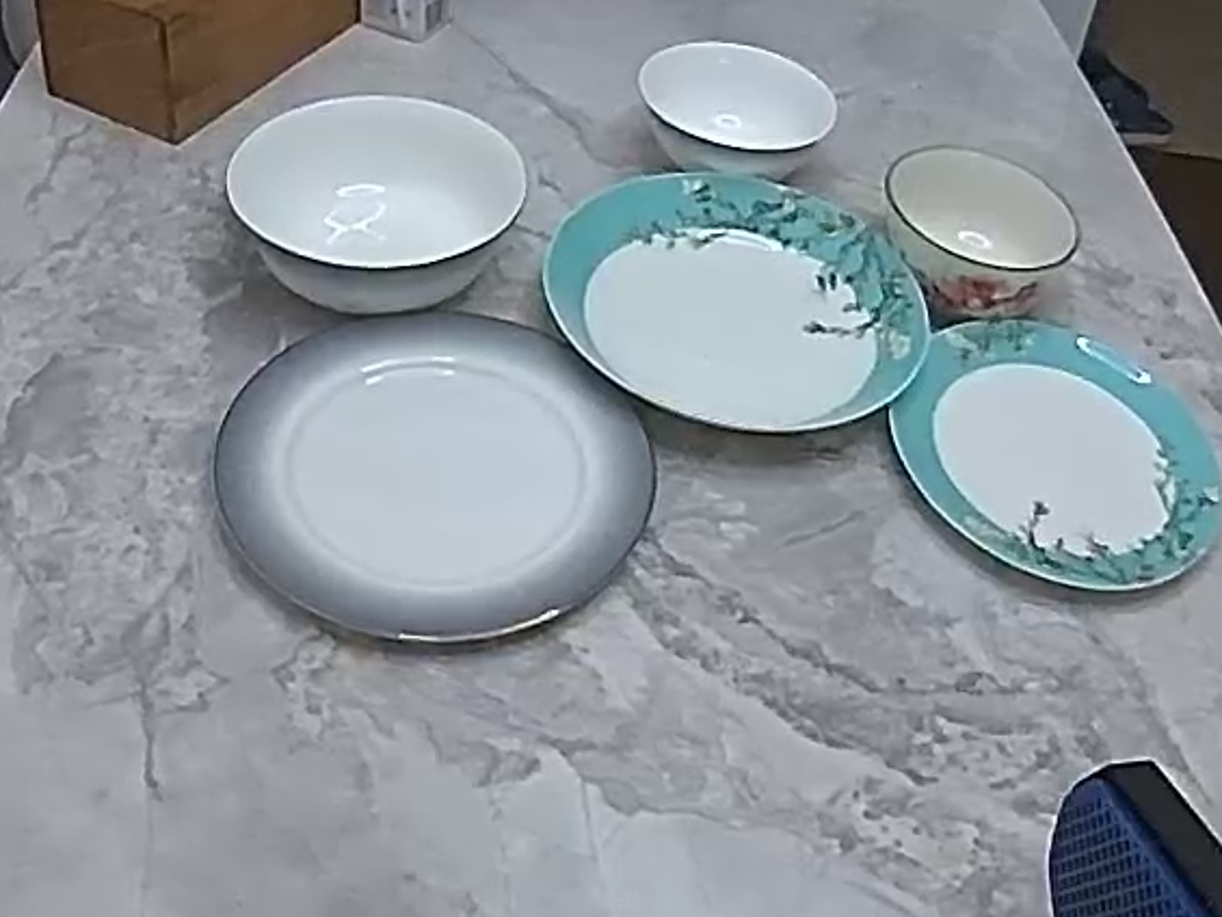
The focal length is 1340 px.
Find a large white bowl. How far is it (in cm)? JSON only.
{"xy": [375, 204], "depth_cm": 78.9}
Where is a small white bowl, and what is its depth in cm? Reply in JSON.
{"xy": [738, 107], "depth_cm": 83.1}
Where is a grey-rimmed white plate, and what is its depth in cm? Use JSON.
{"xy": [435, 474], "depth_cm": 65.6}
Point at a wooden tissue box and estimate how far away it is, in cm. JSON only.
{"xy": [197, 9], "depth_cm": 80.2}
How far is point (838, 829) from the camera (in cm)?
52.4
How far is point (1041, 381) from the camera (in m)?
0.71
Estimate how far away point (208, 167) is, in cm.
83.1
